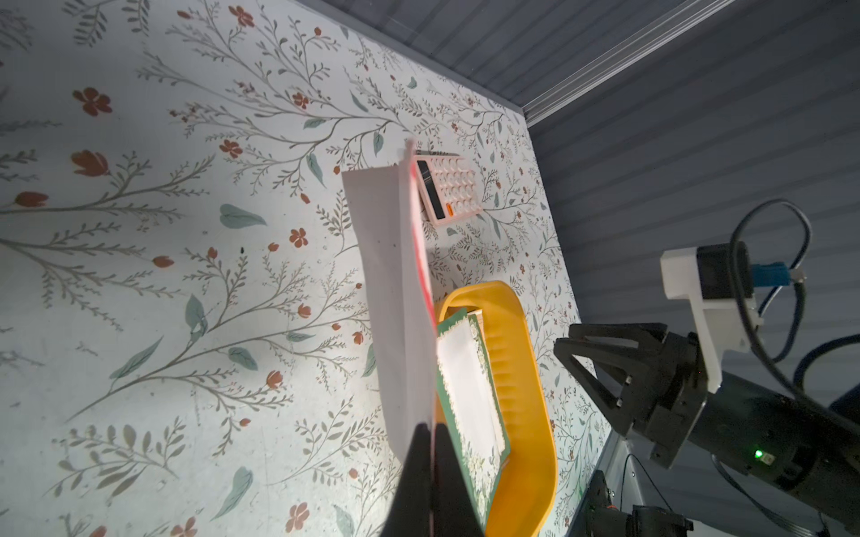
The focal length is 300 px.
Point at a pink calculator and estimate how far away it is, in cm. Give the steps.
Position in the image: (449, 194)
Endpoints: (440, 152), (455, 220)
Apparent span = sqrt((455 - 440)^2 + (220 - 152)^2) = 70 px
Physical span ≈ 9.0 cm
Depth = focal length * physical span / apparent span = 300 * 9.0 / 70 = 38.6 cm
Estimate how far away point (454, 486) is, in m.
0.07
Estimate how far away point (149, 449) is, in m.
0.17
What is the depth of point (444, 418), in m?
0.24
